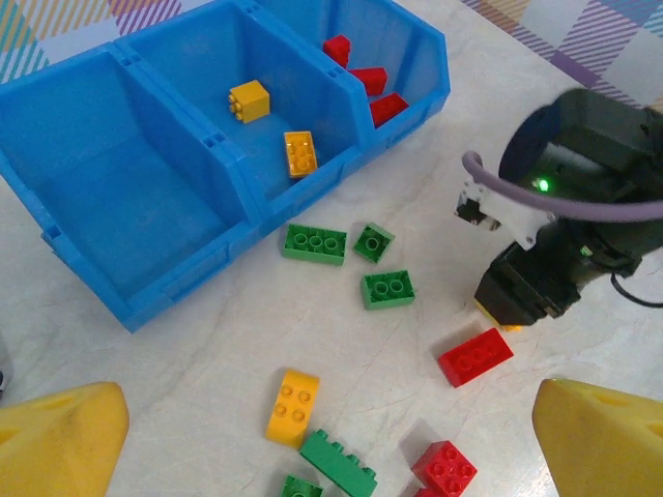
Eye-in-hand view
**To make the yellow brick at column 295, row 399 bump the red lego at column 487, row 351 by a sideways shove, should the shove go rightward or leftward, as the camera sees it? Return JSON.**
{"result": "rightward"}

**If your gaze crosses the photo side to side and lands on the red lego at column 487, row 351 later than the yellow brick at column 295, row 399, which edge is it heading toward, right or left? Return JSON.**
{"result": "right"}

